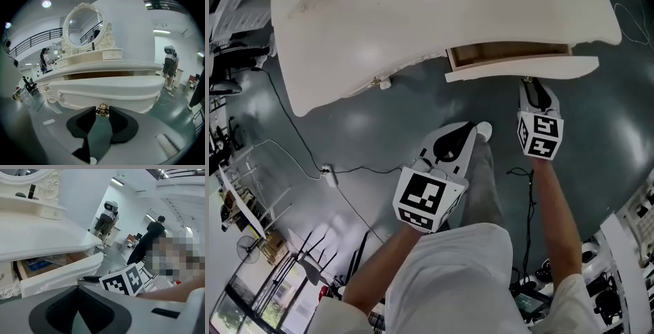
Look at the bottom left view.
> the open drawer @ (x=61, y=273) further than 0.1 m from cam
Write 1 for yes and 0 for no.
1
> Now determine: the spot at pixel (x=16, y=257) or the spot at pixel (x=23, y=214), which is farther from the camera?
The spot at pixel (x=23, y=214).
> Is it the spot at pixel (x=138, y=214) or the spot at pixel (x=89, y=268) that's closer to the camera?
The spot at pixel (x=89, y=268).
